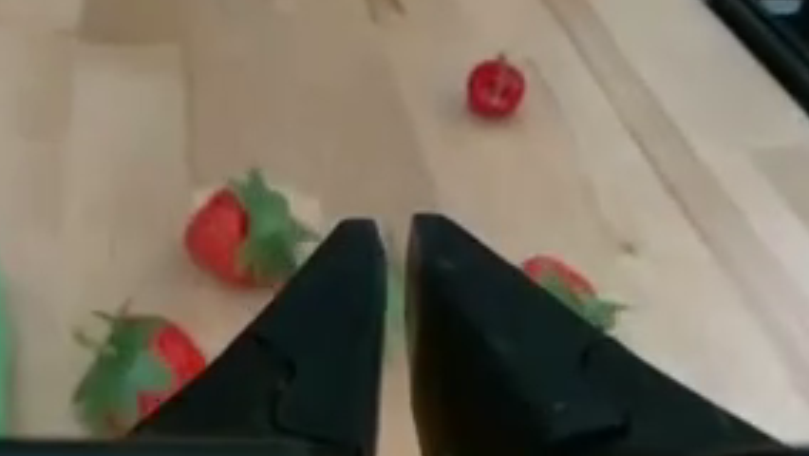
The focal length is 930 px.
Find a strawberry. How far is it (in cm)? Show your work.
Position in the image: (249, 237)
Edges: (212, 273), (287, 198)
Size in pixels = sqrt((287 - 212)^2 + (273 - 198)^2) = 106 px
Real size ≈ 3.5 cm
Depth = focal length * real size / size in pixels = 930 * 3.5 / 106 = 30.7 cm
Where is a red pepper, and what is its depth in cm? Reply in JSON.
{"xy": [497, 81], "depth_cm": 39.4}
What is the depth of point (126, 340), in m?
0.258
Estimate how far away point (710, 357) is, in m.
0.303
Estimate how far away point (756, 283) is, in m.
0.332
